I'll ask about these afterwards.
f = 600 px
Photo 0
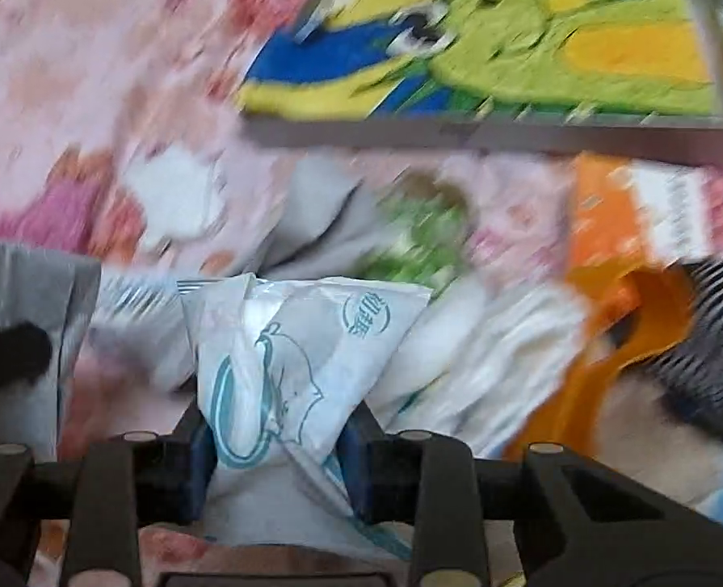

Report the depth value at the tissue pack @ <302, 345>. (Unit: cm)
roughly 13.1 centimeters

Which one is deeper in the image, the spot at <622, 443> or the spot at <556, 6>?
the spot at <556, 6>

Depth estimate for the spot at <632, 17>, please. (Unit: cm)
roughly 42.4 centimeters

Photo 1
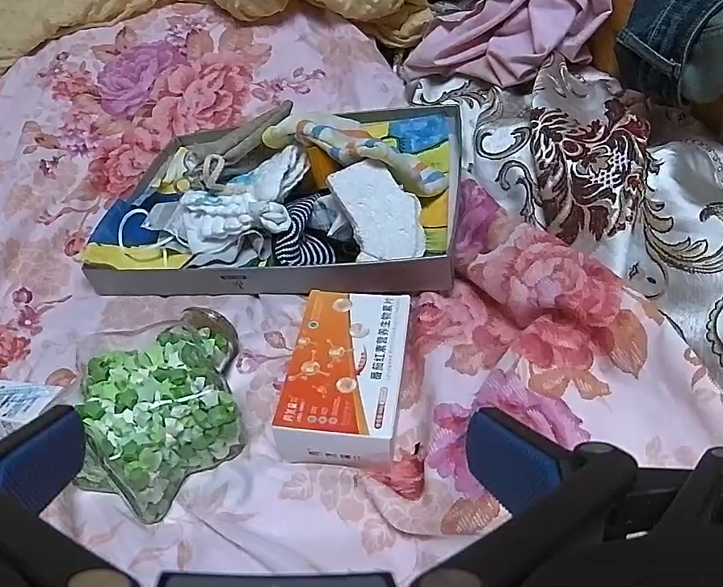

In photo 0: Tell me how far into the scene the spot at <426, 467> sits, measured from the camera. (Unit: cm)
roughly 9.1 centimeters

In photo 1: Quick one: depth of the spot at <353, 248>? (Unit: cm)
roughly 51.8 centimeters

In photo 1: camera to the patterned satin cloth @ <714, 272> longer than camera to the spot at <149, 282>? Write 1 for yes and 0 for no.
0

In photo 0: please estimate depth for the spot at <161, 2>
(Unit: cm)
roughly 55.6 centimeters

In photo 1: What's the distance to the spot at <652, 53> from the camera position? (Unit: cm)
roughly 40.9 centimeters

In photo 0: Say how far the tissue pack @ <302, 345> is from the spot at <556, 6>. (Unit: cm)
roughly 45.6 centimeters

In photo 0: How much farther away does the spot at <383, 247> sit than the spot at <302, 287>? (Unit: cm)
roughly 13.5 centimeters

